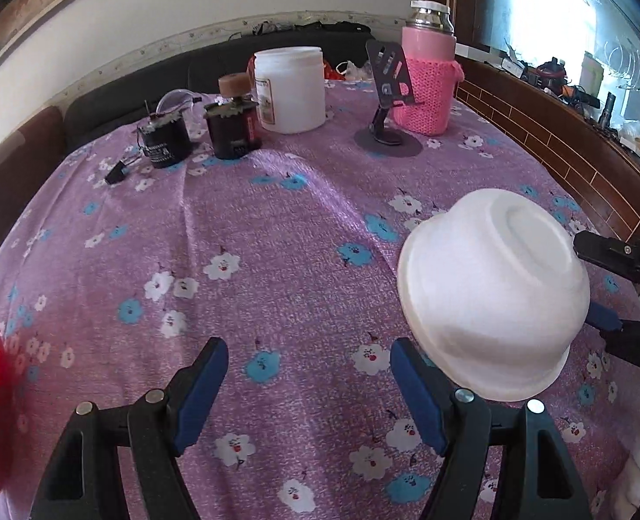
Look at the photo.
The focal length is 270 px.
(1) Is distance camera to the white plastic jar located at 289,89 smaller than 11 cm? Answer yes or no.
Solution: no
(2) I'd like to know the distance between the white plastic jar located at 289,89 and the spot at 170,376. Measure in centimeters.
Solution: They're about 29.7 cm apart.
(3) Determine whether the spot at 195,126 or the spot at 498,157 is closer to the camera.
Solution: Pretty sure it's the spot at 498,157.
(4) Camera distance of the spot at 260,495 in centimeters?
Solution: 8.7 cm from the camera.
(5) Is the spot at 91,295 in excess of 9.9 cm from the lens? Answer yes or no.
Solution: yes
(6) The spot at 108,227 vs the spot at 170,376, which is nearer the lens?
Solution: It looks like the spot at 170,376 is nearer.
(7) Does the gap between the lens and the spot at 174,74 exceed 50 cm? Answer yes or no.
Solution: yes
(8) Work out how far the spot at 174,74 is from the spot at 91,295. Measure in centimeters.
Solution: Just about 132.4 cm.
